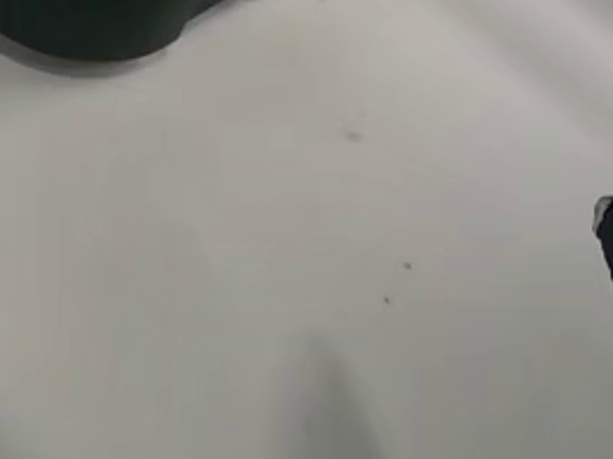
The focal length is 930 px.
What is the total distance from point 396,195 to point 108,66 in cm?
6.4

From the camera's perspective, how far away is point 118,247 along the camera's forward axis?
0.158 metres

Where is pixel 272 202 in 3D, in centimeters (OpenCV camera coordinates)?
(-0.7, -0.5, 17.8)

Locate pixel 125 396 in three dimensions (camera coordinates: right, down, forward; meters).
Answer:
(-0.028, 0.026, 0.142)

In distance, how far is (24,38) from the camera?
0.173 metres

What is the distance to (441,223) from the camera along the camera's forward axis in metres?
0.191

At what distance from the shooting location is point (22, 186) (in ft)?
0.518

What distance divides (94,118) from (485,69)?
103 mm

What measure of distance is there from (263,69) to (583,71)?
0.093 metres

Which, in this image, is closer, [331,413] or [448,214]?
[331,413]

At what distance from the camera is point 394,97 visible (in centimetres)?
21.1

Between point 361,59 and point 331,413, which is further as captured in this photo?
point 361,59

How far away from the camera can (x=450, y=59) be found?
22.7 centimetres

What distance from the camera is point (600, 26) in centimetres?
26.1

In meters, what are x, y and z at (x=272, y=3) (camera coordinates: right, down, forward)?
(-0.009, -0.053, 0.215)

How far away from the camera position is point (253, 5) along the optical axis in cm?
21.2

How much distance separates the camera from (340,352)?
0.162 m

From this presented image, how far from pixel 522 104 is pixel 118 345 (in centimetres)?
12.4
